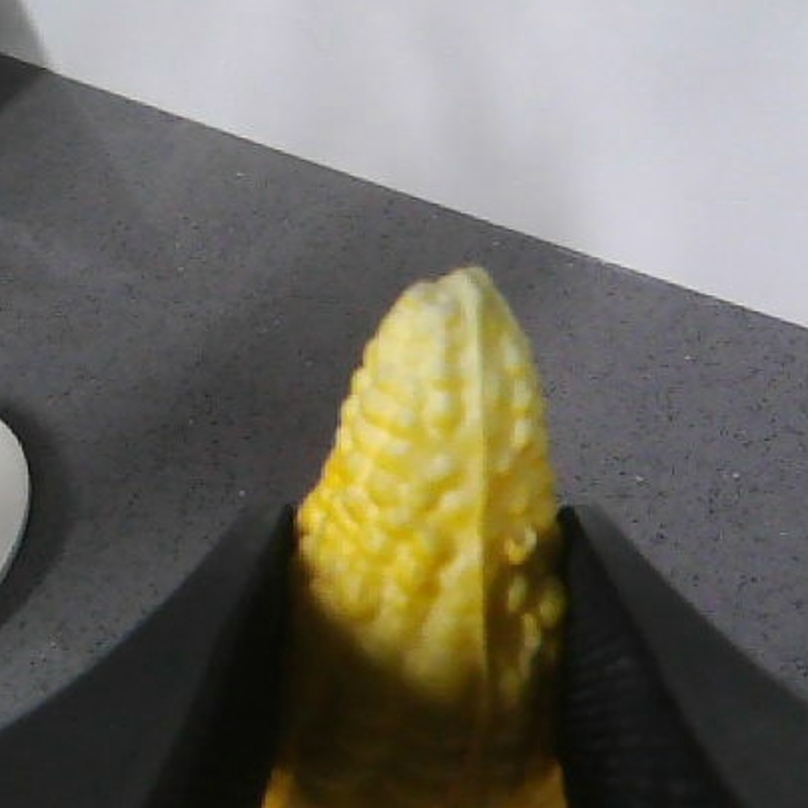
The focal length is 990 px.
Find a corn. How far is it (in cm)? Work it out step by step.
Location: (425, 621)
Endpoints: (298, 554), (557, 554)
Size in pixels = 557 - 298 = 259 px
Physical size ≈ 2.9 cm
Distance from the camera = focal length * physical size / size in pixels = 990 * 2.9 / 259 = 11.1 cm
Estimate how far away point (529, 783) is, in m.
0.11
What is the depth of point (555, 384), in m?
0.60
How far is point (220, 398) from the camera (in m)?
0.64
